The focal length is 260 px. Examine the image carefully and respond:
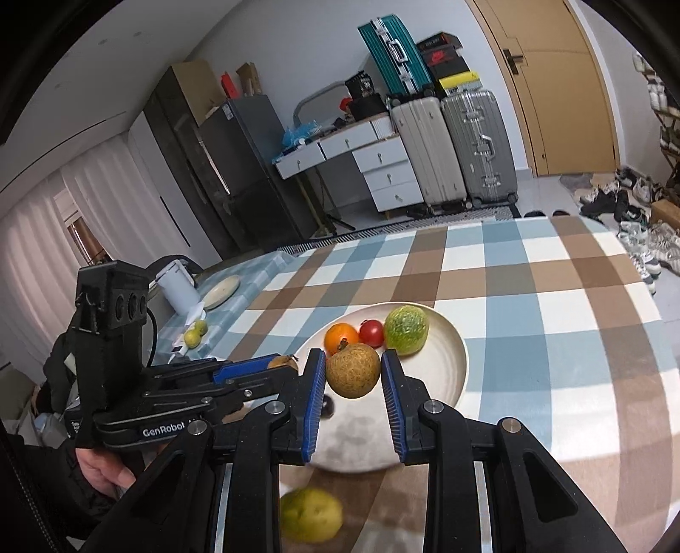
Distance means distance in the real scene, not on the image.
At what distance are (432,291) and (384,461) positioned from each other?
0.747ft

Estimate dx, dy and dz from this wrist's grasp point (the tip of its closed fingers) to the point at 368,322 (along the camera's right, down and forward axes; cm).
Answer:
(1.7, -0.6, 16.1)

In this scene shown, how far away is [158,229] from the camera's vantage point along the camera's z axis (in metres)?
2.648

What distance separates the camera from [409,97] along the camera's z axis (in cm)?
122.5

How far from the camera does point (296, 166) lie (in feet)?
5.626

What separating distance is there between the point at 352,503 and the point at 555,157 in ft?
7.638

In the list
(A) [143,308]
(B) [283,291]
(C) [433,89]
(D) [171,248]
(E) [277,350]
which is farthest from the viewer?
(D) [171,248]

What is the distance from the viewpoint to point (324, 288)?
18.10 inches

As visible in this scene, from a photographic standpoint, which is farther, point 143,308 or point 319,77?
point 319,77

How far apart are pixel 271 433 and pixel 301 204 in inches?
88.42

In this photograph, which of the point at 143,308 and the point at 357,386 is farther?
the point at 143,308

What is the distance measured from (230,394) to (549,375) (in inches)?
9.80

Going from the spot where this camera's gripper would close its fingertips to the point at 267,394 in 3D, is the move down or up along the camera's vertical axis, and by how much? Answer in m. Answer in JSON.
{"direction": "down", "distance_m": 0.031}

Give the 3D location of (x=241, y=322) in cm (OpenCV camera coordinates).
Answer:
(-22.3, 5.5, 49.1)

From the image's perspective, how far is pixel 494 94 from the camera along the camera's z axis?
1.259 m

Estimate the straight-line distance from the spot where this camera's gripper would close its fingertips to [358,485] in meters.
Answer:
0.128

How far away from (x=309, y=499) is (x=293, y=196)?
86.42 inches

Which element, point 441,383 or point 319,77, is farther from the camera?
point 319,77

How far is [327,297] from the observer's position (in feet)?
1.414

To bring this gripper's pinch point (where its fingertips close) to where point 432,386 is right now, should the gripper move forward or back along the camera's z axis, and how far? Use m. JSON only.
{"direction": "forward", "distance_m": 0.092}

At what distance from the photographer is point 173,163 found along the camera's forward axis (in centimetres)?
211.4

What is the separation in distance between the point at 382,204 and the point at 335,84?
43.37 inches

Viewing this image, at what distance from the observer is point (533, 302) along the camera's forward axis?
243mm

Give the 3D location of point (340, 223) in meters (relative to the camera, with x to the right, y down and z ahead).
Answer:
(-0.102, -0.610, 2.169)

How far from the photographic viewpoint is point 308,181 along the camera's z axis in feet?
6.695

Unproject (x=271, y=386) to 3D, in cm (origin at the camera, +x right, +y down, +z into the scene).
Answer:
(-5.4, 6.2, 16.3)

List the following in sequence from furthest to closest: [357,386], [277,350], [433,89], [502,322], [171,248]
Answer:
[171,248] > [433,89] > [277,350] > [502,322] > [357,386]
